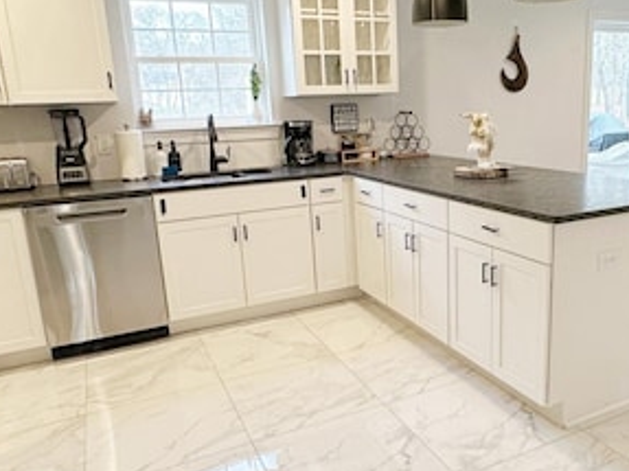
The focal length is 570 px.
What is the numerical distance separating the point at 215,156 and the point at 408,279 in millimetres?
1661

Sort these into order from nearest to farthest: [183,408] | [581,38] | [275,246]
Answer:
1. [183,408]
2. [275,246]
3. [581,38]

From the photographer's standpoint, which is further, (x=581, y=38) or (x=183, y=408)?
(x=581, y=38)

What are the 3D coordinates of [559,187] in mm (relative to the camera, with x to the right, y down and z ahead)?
(1199, -232, 2595)

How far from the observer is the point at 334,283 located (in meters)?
3.91

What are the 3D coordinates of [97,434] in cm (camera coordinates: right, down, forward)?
(-91, 87, 263)

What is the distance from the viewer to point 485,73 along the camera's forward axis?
15.5ft

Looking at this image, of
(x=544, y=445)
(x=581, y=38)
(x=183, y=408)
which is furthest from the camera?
(x=581, y=38)

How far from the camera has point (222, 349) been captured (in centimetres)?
342

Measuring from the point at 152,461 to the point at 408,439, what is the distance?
1034 mm

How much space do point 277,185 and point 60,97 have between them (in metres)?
1.31

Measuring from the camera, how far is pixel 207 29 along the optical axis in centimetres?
408

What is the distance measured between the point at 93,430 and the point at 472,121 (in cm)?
239

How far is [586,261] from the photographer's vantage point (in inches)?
83.7

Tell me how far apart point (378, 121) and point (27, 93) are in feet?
7.69

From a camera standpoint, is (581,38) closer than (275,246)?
No

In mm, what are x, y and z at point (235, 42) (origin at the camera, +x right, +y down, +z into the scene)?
(-515, -1366, 4149)

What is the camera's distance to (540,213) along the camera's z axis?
80.9 inches

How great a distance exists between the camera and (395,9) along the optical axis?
13.4ft

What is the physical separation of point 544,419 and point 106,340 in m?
2.57

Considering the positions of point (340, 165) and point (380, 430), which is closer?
point (380, 430)

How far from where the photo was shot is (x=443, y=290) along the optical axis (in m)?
2.84

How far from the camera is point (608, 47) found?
5.34m
